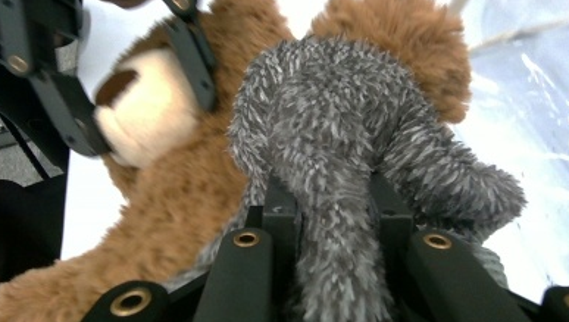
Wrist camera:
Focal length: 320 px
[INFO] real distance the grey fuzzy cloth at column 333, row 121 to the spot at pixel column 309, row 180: 2.0 cm.
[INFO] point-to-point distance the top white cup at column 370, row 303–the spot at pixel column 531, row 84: Can't see any top white cup.
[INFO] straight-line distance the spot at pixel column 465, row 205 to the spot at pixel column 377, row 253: 3.8 cm.
